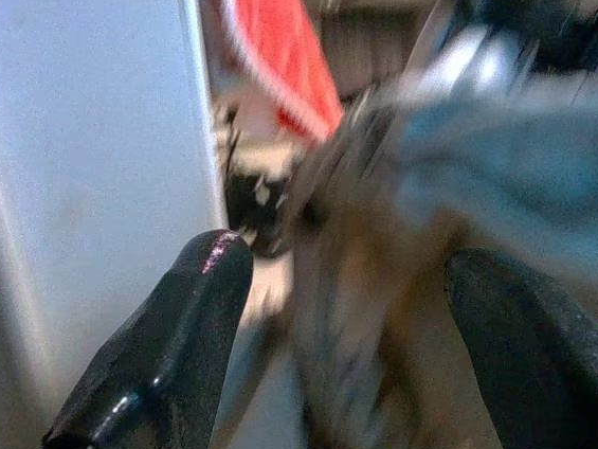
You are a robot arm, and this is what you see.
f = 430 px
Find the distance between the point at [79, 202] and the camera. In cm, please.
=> 27.4 cm
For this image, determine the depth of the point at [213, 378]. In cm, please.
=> 7.5 cm
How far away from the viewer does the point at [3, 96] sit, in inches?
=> 9.8 in
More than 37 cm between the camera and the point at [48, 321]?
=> Nope
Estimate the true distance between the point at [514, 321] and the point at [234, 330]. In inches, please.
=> 2.1 in
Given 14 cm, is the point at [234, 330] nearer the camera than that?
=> Yep
